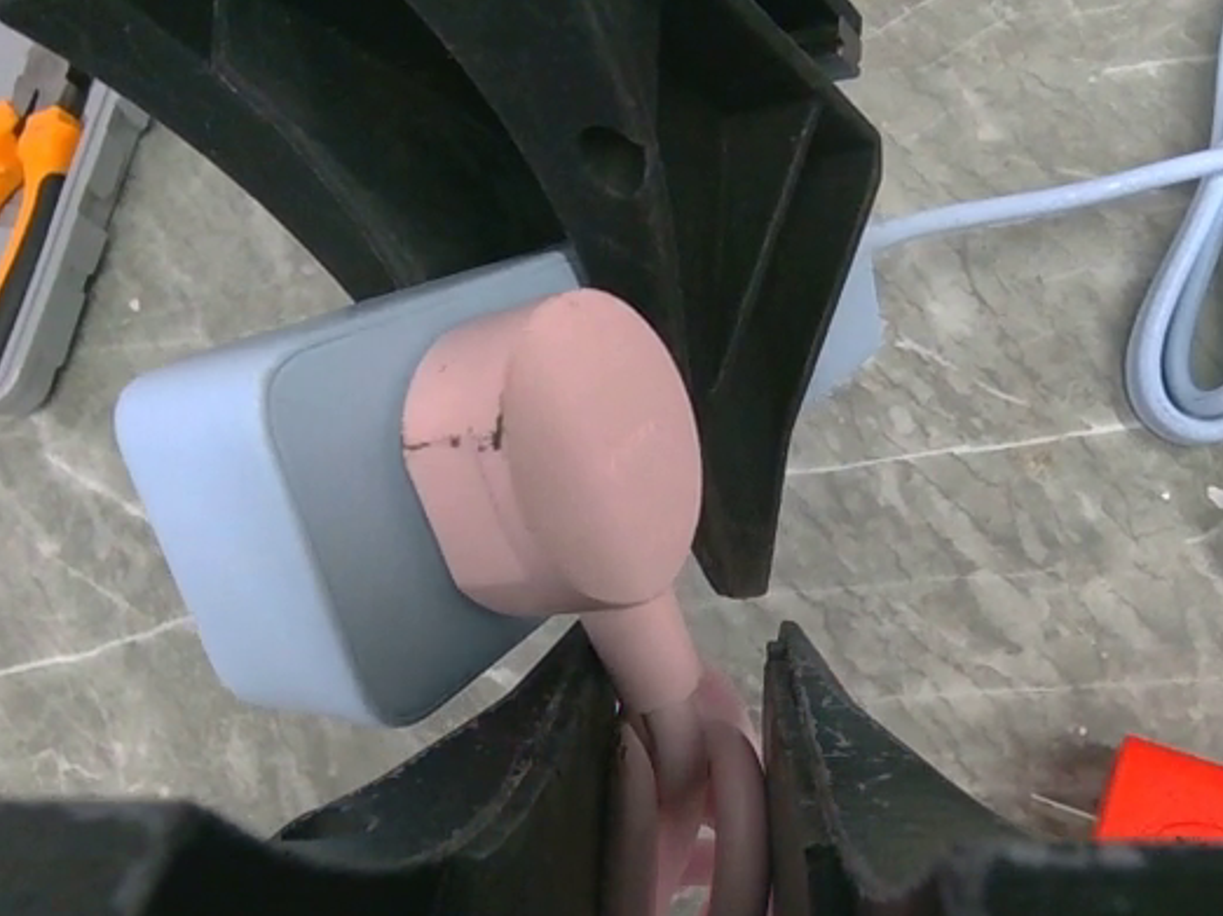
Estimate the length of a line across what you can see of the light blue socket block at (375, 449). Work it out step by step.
Real span ≈ 4.4 cm
Edge pixels: (333, 314), (452, 694)
Span in pixels = √((452 − 333)² + (694 − 314)²) = 398 px
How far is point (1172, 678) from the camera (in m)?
0.30
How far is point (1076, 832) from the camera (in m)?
0.29
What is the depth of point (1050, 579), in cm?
30.7
